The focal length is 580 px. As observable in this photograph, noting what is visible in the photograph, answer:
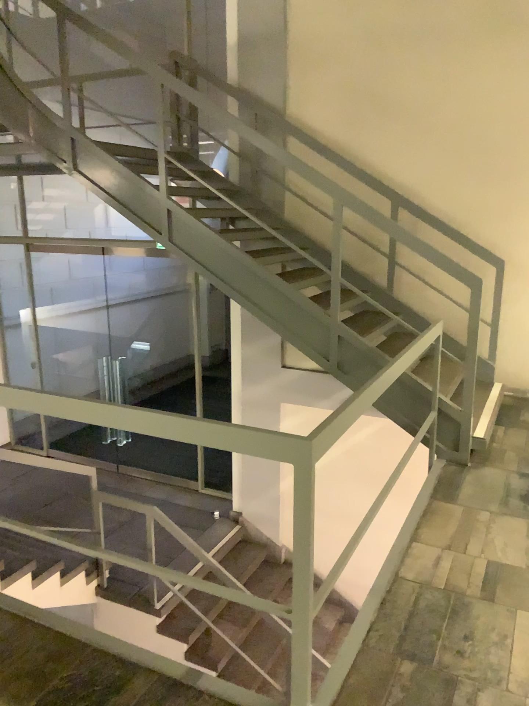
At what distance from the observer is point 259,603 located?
178cm

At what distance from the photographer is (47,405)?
2092 millimetres

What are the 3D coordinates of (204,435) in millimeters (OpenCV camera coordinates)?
(-181, 275, 1778)

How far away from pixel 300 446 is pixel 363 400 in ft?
1.52

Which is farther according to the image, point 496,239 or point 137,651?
point 496,239

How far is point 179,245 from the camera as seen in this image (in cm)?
416

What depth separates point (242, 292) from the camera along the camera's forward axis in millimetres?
4062

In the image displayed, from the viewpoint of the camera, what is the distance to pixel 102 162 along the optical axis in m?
4.38

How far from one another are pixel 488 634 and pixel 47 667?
1.55 meters

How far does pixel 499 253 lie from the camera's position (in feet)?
15.2

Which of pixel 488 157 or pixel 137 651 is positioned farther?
pixel 488 157

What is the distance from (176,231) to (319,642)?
2.98 m

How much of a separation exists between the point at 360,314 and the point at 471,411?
1074 millimetres

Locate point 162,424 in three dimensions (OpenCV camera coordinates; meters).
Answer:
(-0.31, 0.25, 1.82)

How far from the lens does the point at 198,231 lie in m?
4.13

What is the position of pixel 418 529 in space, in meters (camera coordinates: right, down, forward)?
(0.75, 0.88, 2.81)

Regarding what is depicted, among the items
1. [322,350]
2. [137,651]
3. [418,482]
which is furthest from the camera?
[322,350]

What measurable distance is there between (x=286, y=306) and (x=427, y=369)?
102 centimetres

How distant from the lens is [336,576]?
79.1 inches

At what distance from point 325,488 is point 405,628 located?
0.60m

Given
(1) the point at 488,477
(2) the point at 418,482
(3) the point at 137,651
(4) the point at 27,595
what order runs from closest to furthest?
(3) the point at 137,651, (4) the point at 27,595, (2) the point at 418,482, (1) the point at 488,477

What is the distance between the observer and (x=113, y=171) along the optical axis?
4.33m

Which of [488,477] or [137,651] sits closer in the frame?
[137,651]
